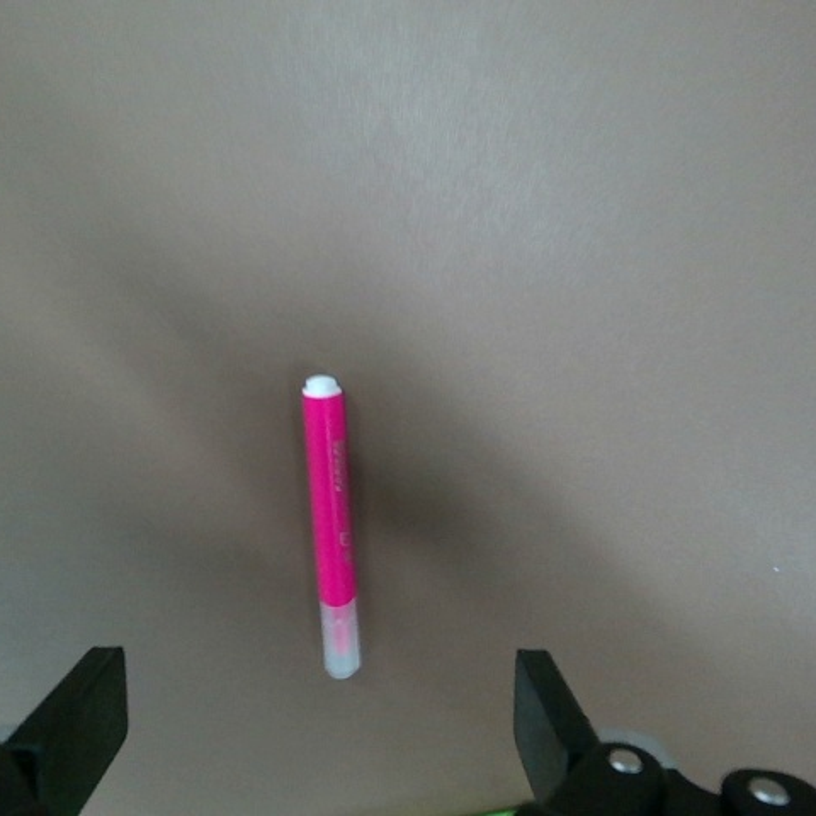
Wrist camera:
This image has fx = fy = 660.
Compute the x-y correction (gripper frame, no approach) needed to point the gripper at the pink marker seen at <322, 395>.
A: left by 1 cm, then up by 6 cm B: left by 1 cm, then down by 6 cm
A
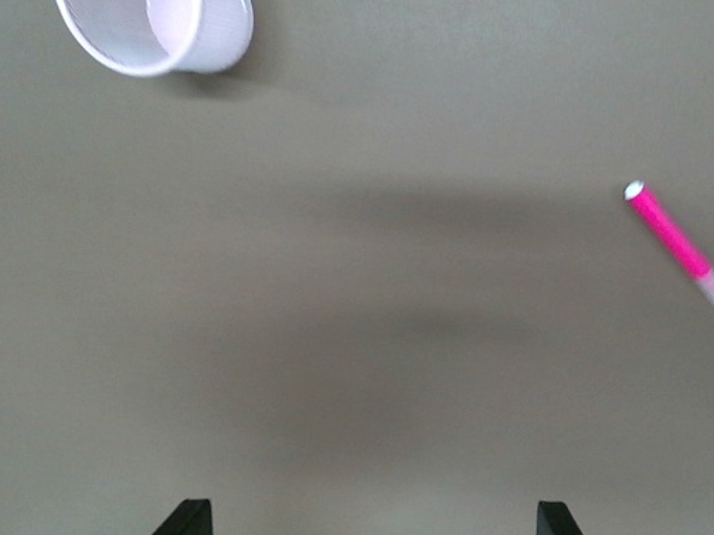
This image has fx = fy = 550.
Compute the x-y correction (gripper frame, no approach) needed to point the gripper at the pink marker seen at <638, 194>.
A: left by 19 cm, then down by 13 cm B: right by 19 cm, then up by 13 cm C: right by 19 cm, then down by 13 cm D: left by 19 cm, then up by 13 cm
B
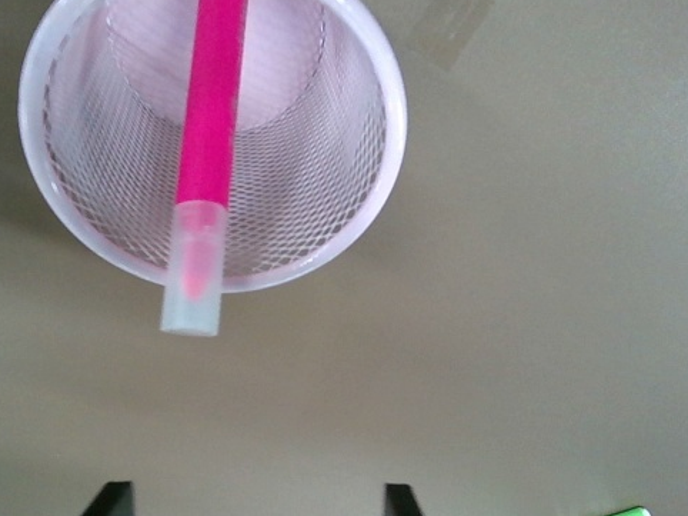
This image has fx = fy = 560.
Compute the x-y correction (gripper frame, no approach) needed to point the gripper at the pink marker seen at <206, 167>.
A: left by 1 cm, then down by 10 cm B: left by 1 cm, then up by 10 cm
B
